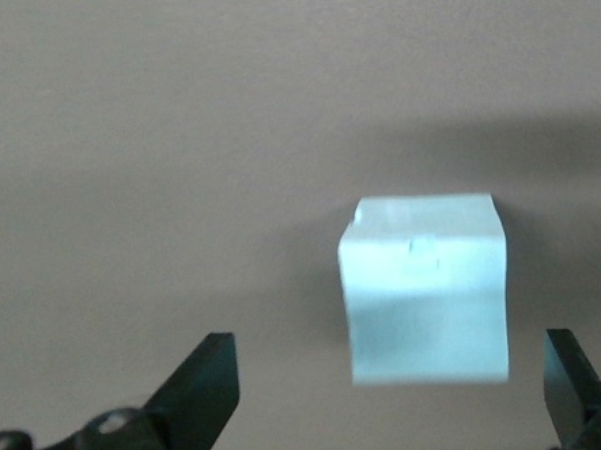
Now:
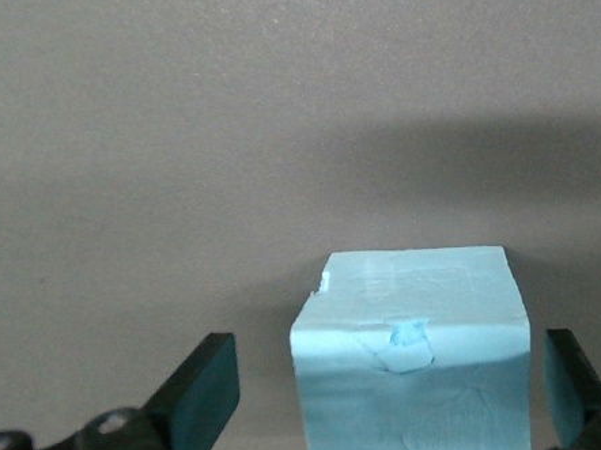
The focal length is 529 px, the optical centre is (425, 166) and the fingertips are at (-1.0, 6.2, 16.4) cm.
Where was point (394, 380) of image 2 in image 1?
[411, 279]
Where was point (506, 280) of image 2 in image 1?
[492, 216]
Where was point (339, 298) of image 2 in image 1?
[369, 227]
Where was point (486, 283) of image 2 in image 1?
[476, 217]
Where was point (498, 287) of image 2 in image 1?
[485, 220]
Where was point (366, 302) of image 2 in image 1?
[389, 229]
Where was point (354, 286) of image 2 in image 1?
[379, 219]
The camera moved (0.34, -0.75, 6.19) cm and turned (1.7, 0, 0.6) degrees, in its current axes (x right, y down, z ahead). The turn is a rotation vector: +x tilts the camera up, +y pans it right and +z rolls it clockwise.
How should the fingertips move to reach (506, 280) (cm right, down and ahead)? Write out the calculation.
Same point in image 1: (492, 216)
Lens distortion: small
Without the rotation = (492, 216) rotated by (-1.7, 0, -0.6) degrees = (493, 231)
Shift in y = 231 - 280 = -49 px
Pixels from centre = 231 - 166 = 65 px
Depth = (focal length * move down - pixels from centre * move ahead) / shift = (529 * (-0.75) - 65 * 6.19) / (-49) = (-396.75 - 402.35) / (-49) = -799.1 / (-49) = 16.3 cm
Right of the camera = (x - centre x) * depth / focal length = (506 - 425) * 16.3 / 529 = 2.5 cm
Down from the camera = (y - centre y) * depth / focal length = (280 - 166) * 16.3 / 529 = 3.5 cm
Offset = (right, down, depth) - fingertips = (2.5, 3.5, 16.3) - (-1.0, 6.2, 16.4) = (3.5, -2.7, -0.1) cm
Between the fingers? no
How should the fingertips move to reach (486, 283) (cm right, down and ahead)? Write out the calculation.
Same point in image 1: (476, 217)
Lens distortion: small
Without the rotation = (476, 217) rotated by (-1.7, 0, -0.6) degrees = (477, 232)
Shift in y = 232 - 283 = -51 px
Pixels from centre = 232 - 166 = 66 px
Depth = (focal length * move down - pixels from centre * move ahead) / shift = (529 * (-0.75) - 66 * 6.19) / (-51) = (-396.75 - 408.54) / (-51) = -805.29 / (-51) = 15.8 cm
Right of the camera = (x - centre x) * depth / focal length = (486 - 425) * 15.8 / 529 = 1.8 cm
Down from the camera = (y - centre y) * depth / focal length = (283 - 166) * 15.8 / 529 = 3.5 cm
Offset = (right, down, depth) - fingertips = (1.8, 3.5, 15.8) - (-1.0, 6.2, 16.4) = (2.8, -2.7, -0.6) cm
Between the fingers? no
